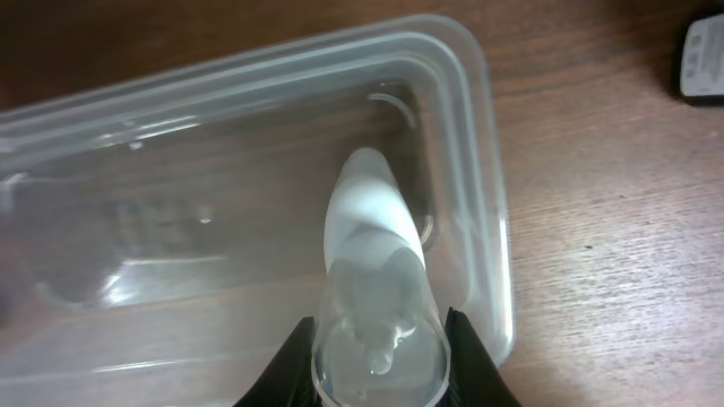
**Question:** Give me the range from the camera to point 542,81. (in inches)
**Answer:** 8.1 in, roughly.

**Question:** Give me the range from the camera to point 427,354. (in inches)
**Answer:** 3.1 in, roughly.

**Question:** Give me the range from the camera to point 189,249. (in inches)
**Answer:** 9.8 in, roughly.

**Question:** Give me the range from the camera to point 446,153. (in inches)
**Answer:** 8.6 in, roughly.

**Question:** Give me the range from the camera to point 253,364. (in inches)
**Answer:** 10.6 in, roughly.

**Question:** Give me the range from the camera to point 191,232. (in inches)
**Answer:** 9.7 in, roughly.

